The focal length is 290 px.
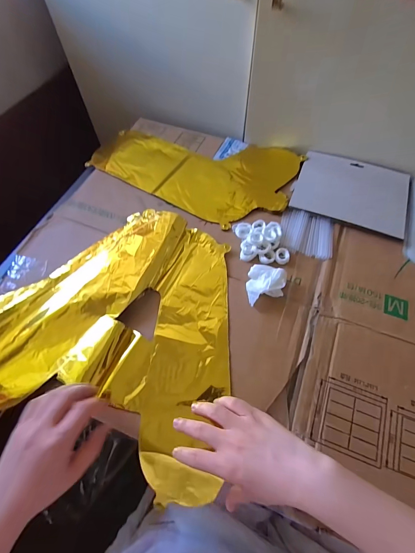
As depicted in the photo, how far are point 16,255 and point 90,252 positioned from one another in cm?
13.6

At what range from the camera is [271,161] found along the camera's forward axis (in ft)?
1.891

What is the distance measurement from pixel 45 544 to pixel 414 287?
88.0cm

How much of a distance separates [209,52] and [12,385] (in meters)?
0.755

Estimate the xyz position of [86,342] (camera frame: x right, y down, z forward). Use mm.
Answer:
(-161, 87, 379)

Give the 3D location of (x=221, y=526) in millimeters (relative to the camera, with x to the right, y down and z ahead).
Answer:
(20, 357, 406)

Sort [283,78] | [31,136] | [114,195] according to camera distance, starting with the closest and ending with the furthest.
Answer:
[114,195] < [283,78] < [31,136]

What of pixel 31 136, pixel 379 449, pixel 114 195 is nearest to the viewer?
pixel 379 449

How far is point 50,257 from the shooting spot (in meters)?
0.479

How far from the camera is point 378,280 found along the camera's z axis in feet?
1.464

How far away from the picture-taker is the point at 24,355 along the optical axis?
0.386 m

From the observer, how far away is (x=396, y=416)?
0.355m

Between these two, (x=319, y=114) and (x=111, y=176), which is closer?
(x=111, y=176)

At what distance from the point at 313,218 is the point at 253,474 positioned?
0.399 meters

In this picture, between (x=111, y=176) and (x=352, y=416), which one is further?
(x=111, y=176)

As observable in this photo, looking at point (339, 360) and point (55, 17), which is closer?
point (339, 360)

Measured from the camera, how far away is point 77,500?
26.17 inches

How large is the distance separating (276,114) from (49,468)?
760mm

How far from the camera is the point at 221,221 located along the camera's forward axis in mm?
502

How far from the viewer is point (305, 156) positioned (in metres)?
0.579

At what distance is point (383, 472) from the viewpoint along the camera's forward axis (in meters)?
0.329

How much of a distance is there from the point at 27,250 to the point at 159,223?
23.0cm

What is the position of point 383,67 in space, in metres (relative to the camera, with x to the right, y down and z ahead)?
(0.342, -0.407, 0.555)
